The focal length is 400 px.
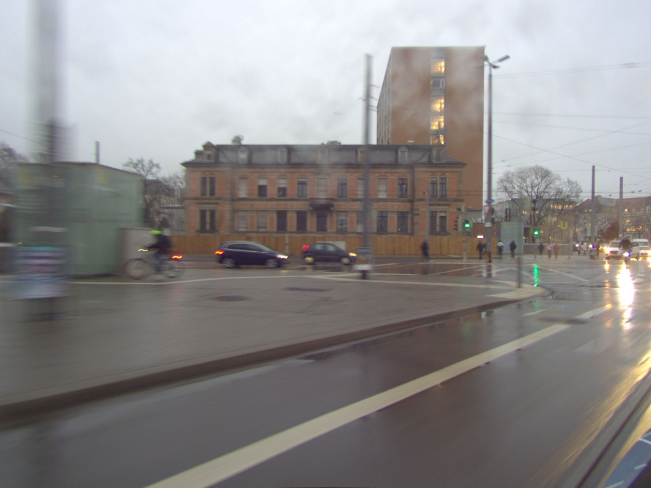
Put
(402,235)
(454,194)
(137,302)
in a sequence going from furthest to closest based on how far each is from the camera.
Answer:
(454,194)
(402,235)
(137,302)

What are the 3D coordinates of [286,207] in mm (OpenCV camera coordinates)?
(-5052, -4574, 52179)

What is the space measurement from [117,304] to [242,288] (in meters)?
3.47

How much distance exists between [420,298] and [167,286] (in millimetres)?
7184

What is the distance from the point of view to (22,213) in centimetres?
1537

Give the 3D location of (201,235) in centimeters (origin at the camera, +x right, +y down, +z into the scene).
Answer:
(-1424, -98, 4657)

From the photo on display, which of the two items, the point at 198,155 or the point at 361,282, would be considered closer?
the point at 361,282

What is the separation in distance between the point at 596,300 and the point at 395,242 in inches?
1360

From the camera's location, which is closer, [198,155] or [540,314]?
[540,314]

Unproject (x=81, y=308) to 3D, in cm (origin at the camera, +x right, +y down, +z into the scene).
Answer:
(-488, 123, 811)

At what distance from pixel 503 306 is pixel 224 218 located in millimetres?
45559

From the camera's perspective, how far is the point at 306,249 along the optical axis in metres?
27.7

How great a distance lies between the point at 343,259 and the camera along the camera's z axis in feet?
89.3

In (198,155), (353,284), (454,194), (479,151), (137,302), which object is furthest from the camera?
(479,151)

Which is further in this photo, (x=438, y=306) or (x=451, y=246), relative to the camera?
(x=451, y=246)

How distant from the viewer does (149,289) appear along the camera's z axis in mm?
11170

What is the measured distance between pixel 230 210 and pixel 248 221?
2623mm

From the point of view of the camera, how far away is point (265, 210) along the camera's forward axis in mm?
52608

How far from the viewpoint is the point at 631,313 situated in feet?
28.7

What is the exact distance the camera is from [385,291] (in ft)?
38.0

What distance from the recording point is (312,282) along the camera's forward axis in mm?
13741

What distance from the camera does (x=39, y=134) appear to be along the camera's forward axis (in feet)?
22.8

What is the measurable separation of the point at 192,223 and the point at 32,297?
47.2m
